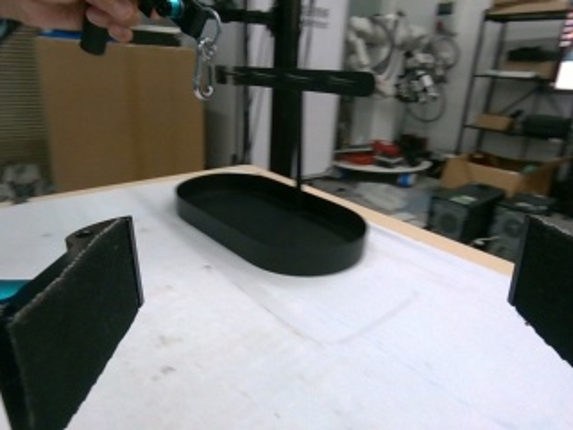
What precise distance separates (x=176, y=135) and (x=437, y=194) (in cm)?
134.2

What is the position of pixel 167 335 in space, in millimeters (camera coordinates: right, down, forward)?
(-92, 94, 300)

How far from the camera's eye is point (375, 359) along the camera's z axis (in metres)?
0.288

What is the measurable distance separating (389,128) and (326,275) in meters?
3.090

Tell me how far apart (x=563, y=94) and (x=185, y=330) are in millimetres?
1694

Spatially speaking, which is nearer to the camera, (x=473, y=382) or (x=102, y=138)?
(x=473, y=382)

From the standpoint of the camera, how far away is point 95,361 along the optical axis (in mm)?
72

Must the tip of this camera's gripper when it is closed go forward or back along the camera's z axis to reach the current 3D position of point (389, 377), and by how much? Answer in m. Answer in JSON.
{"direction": "forward", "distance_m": 0.160}

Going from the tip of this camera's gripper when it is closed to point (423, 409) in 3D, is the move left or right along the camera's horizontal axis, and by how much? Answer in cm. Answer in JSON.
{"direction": "right", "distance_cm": 7.9}

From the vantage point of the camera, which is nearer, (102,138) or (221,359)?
(221,359)

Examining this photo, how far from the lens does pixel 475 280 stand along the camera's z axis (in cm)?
40.5

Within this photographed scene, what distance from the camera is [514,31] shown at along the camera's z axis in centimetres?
289.0

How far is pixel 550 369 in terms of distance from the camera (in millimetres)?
285

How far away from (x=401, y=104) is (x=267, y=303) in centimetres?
332.0

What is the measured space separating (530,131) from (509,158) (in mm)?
232

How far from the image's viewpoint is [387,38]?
2.966 m

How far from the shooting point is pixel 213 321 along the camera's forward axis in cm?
32.0

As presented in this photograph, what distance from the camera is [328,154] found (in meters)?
2.551

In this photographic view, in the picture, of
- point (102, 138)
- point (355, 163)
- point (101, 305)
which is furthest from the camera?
point (355, 163)

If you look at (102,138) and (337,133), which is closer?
(102,138)

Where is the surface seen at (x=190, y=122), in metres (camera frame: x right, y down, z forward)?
(-0.519, -0.500, 2.102)

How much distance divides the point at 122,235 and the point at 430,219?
1684 mm

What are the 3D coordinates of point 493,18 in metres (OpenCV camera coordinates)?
(1.434, -1.361, 2.690)

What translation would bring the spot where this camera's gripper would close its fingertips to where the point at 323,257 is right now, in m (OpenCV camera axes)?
(0.029, 0.036, 0.278)

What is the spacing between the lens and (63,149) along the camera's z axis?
6.025ft

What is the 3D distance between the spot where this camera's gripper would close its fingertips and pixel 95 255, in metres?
0.059

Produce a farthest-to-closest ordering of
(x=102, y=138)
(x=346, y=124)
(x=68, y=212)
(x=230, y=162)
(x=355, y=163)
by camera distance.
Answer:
(x=346, y=124)
(x=355, y=163)
(x=230, y=162)
(x=102, y=138)
(x=68, y=212)
